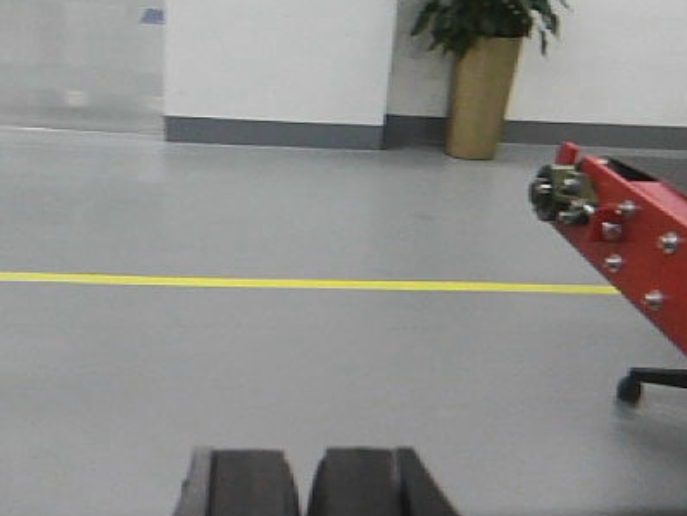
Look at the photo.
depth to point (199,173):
3.18 meters.
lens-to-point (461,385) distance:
1.93 meters.
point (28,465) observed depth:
1.52 meters.
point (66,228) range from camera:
2.57 meters.
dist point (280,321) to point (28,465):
0.77 meters.
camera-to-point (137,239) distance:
2.53 meters.
